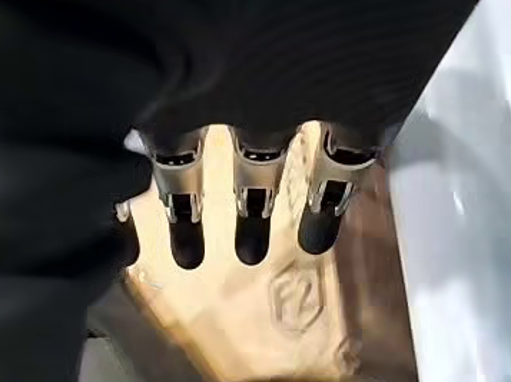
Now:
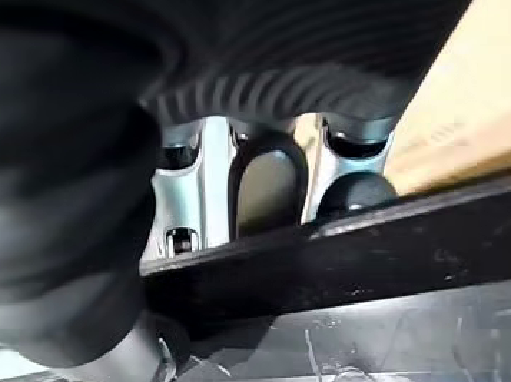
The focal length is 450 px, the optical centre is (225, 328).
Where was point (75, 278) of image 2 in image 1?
on the gripper
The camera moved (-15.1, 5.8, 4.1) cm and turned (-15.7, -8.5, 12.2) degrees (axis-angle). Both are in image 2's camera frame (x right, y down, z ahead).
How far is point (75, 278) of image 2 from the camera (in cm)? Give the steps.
Match in image 1: it moves with the camera, so can't triangulate
Depth ≈ 6.8 cm
